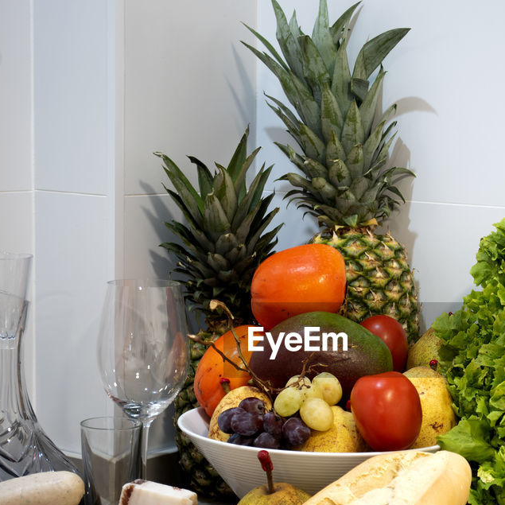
Measured from the camera, the farther of the spot at (79, 303) and the fruit bowl seen at (284, 460) is the spot at (79, 303).
Of the wine glass seen at (142, 351) and the pineapple seen at (217, 268), the one farther from the camera is the pineapple.
Seen from the camera, the crystal carafe lies at a depth of 98.9 cm.
Taking the spot at (9, 134) as the reference, the spot at (273, 145) is farther away by 17.7 cm.
